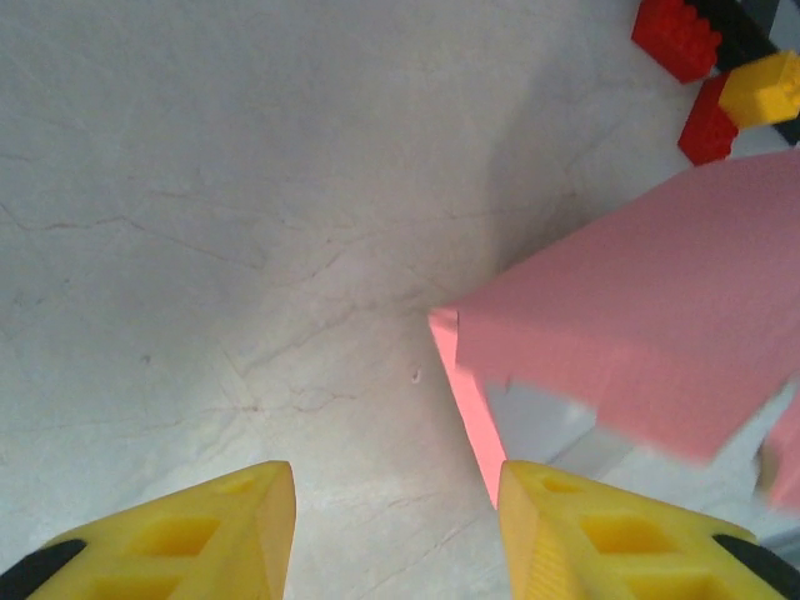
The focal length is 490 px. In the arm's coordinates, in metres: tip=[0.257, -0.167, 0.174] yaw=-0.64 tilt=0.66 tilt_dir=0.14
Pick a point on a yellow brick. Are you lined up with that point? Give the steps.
Yellow brick: pixel (763, 90)
Spot straight below the gripper: (234, 376)
Offset right in the image ≈ 0.337 m
Offset up in the image ≈ 0.174 m
Image right, in the arm's axes = (cos(yaw), sin(yaw)) = (cos(-0.64), sin(-0.64)) = (0.802, -0.597)
Image up, in the arm's axes = (-sin(yaw), cos(yaw)) = (0.597, 0.802)
Move = offset right × image right + offset up × image up = 0.337 × (0.802, -0.597) + 0.174 × (0.597, 0.802) = (0.374, -0.062) m
New position = tip + move = (0.257, -0.167) + (0.374, -0.062) = (0.631, -0.229) m
Distance to move = √(0.374² + (-0.062)²) = 0.379 m
Lined up (within 0.02 m)? 0.379 ≥ 0.02, so no
